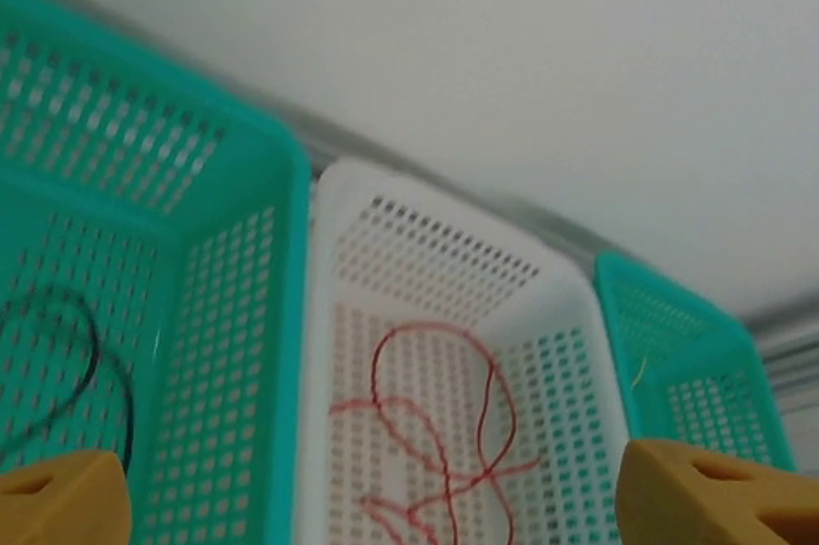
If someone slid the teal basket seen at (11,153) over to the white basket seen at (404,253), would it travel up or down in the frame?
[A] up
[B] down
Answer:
B
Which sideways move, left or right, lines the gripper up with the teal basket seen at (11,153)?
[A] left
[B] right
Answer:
A
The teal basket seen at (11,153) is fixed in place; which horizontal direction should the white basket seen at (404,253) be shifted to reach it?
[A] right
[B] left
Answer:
B
